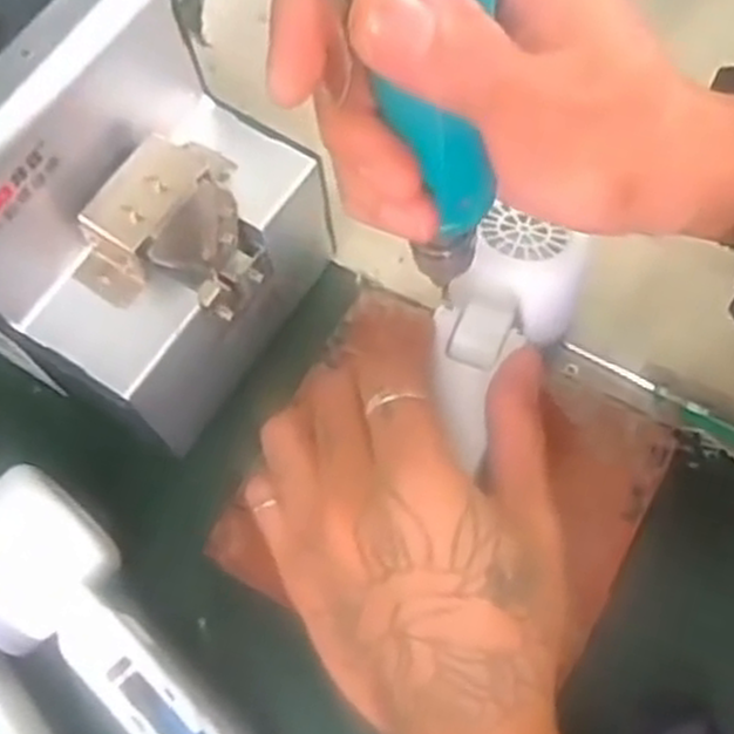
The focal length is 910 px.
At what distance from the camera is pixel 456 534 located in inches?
11.04

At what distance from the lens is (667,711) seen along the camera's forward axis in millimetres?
347

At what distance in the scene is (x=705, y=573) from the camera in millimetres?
372

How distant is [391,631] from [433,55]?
17.0cm

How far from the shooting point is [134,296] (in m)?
0.350

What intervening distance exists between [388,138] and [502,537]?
0.127 metres

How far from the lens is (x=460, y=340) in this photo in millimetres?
355

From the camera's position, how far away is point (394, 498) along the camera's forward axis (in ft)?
0.918

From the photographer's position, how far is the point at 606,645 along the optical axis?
0.360 meters

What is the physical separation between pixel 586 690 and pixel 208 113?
0.276m

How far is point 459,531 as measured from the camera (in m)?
0.281

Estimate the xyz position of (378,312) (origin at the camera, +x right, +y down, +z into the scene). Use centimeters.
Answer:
(0.5, -2.1, 37.9)

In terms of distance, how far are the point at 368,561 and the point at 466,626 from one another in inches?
1.44

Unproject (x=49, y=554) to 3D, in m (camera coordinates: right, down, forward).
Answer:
(-0.118, 0.071, 0.345)

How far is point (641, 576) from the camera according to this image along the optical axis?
372 mm

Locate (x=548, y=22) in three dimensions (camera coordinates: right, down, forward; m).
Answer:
(0.047, -0.086, 0.237)

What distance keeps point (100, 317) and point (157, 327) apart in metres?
0.021

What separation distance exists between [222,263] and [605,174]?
166 millimetres
